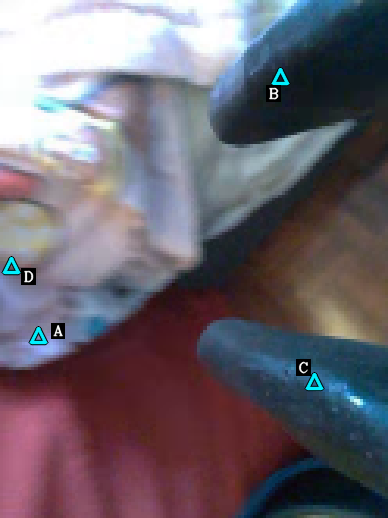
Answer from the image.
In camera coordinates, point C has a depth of 6.0 centimeters.
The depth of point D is 32.9 centimeters.
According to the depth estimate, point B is 7.0 centimeters from the camera.
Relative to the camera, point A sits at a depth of 35.2 centimeters.
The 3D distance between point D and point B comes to 31.1 centimeters.
